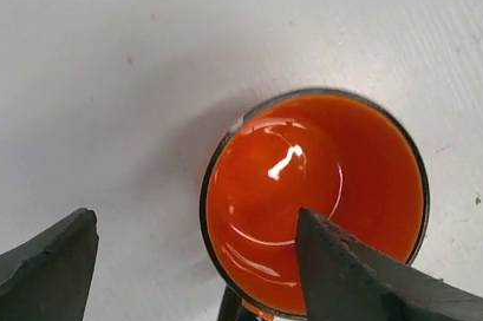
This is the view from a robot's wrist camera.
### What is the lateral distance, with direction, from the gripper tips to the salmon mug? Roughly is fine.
Right by 7 cm

